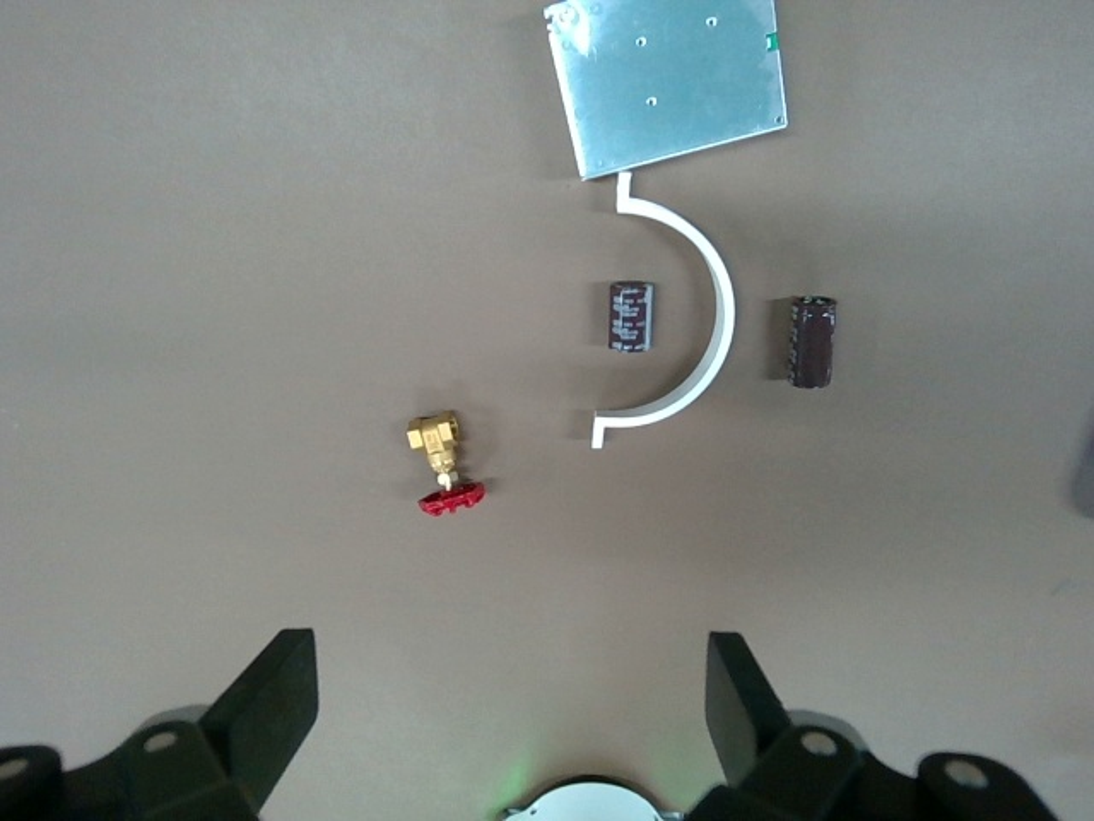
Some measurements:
longest side of the dark brown cylindrical capacitor @ (811, 312): 64 millimeters.
true width of the dark brown cylindrical capacitor @ (811, 312): 27 millimeters.
the dark brown cylindrical capacitor @ (811, 312) distance from viewpoint: 456 millimeters.
